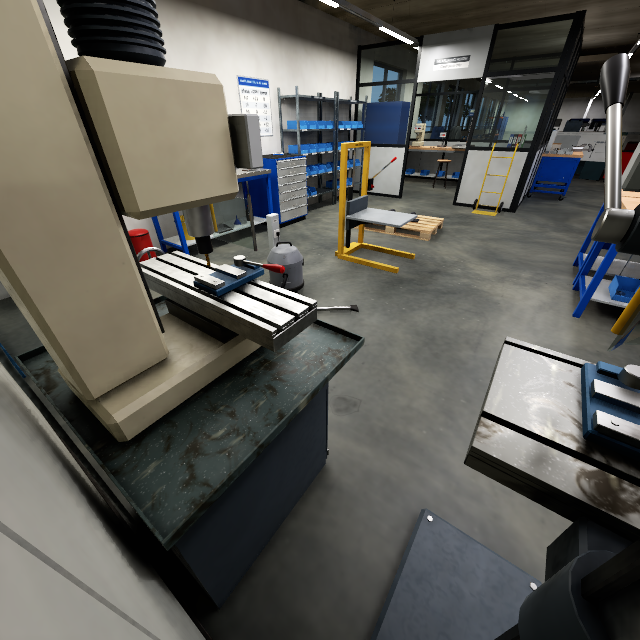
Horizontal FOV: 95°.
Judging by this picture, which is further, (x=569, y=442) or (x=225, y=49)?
(x=225, y=49)

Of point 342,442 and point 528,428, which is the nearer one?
point 528,428

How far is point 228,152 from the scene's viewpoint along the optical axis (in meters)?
0.711

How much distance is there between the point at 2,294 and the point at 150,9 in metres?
3.635

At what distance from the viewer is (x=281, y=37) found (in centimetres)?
439.8

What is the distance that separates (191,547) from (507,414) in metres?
0.836

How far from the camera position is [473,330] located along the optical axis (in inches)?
94.28

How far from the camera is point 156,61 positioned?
1.856 ft

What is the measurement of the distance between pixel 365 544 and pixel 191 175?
4.639 ft

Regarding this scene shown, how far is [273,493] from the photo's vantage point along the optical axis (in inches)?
42.29

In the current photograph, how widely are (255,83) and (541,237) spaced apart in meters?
4.792

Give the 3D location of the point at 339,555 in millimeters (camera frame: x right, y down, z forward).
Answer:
(76, 923, 1147)

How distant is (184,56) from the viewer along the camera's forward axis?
11.319 feet

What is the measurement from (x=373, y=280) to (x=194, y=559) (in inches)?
108.95

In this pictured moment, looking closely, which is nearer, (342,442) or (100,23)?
(100,23)

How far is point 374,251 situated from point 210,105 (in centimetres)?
342.7

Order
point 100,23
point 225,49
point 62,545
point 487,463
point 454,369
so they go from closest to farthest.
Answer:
1. point 62,545
2. point 487,463
3. point 100,23
4. point 454,369
5. point 225,49

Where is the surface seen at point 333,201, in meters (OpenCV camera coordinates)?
(0.283, -2.484, 6.131)

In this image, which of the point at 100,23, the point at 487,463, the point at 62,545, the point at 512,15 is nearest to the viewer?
the point at 62,545

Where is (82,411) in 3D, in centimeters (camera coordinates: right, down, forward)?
(-61.9, 23.9, 76.3)

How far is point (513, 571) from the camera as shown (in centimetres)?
104.8

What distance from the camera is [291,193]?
4684 millimetres

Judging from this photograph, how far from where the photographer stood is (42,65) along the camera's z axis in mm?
441
